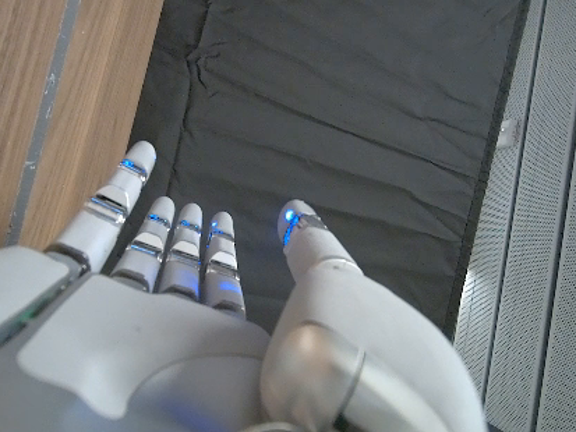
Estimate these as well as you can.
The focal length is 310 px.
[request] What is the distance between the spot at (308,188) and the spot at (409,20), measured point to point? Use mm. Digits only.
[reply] 465
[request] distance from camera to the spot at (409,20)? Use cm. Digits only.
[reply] 81.0
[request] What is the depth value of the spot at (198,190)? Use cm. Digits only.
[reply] 58.6
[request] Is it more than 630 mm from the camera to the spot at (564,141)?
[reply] Yep.
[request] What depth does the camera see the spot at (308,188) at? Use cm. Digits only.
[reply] 69.6
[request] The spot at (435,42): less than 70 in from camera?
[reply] Yep.
